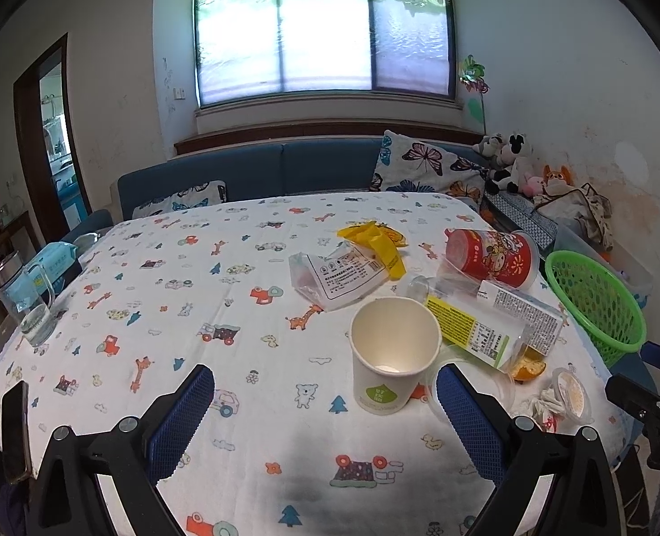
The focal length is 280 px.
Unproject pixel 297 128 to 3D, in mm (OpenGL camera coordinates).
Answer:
(-185, 835, -1485)

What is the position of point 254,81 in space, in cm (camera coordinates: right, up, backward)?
(-55.3, 143.5, -169.3)

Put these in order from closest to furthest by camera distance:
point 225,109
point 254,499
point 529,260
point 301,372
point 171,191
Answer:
point 254,499
point 301,372
point 529,260
point 171,191
point 225,109

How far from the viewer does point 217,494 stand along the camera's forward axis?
0.145 metres

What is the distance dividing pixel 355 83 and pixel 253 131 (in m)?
0.915

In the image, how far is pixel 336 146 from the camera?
1.278 m

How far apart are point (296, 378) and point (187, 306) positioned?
193 mm

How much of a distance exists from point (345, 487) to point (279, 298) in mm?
237

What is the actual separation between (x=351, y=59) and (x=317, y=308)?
6.921ft

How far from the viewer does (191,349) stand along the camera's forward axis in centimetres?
27.2

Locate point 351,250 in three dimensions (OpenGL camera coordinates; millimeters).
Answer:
(28, 23, -365)

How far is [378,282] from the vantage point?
0.352 meters

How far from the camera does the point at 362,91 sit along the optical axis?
5.725 ft

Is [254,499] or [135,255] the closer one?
[254,499]

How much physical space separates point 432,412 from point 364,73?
7.258 feet

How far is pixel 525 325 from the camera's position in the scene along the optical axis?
21.9cm

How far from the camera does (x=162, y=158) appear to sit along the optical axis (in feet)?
4.426

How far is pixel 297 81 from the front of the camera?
5.643 feet

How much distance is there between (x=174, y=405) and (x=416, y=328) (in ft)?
0.596

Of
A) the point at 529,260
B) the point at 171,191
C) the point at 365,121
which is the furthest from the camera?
the point at 365,121

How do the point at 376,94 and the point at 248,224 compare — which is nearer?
the point at 248,224

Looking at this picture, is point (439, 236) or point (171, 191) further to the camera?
point (171, 191)

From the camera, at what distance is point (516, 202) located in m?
1.093
